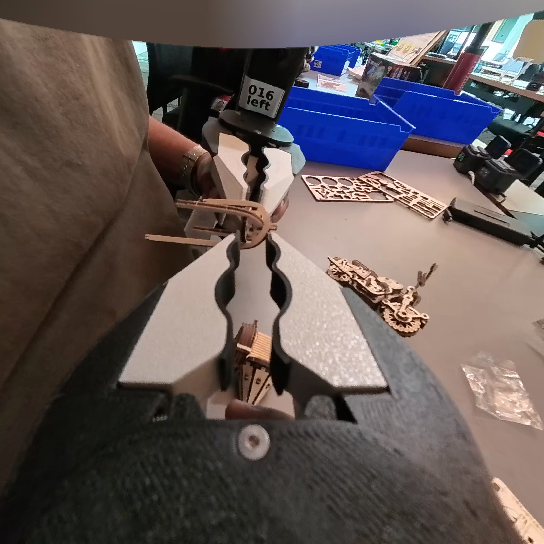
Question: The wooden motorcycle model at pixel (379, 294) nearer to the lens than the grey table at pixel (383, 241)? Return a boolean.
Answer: true

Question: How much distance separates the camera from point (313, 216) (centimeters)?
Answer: roughly 44.6 cm

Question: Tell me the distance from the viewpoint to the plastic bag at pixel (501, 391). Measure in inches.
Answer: roughly 11.2 in

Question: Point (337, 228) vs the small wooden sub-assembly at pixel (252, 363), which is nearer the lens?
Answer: the small wooden sub-assembly at pixel (252, 363)

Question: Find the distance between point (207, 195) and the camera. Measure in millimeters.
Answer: roughly 287 mm

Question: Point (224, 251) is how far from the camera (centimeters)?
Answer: roughly 11.3 cm

